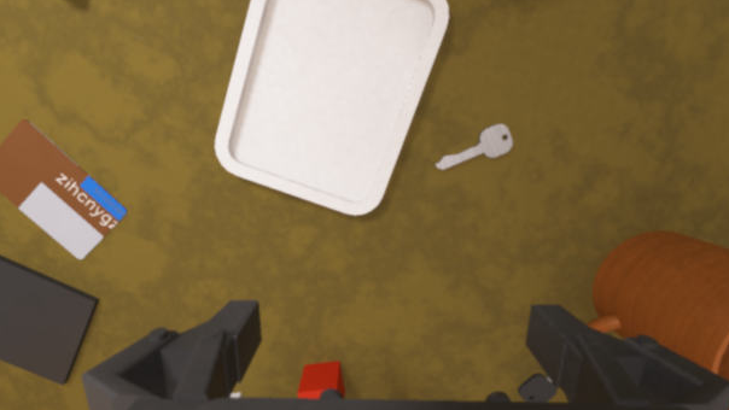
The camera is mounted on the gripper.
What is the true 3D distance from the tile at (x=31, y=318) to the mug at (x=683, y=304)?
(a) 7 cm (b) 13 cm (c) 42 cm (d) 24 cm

c

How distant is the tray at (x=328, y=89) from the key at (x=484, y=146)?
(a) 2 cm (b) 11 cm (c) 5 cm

b

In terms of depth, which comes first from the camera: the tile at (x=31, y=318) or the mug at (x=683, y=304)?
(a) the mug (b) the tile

a

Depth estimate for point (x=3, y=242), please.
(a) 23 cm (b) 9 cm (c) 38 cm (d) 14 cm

a

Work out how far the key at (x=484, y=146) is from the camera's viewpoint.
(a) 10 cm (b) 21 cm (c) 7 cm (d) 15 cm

b

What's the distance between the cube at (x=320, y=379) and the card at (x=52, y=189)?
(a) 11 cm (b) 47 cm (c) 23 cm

c

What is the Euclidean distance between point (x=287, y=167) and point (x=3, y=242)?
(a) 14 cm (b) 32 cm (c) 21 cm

c

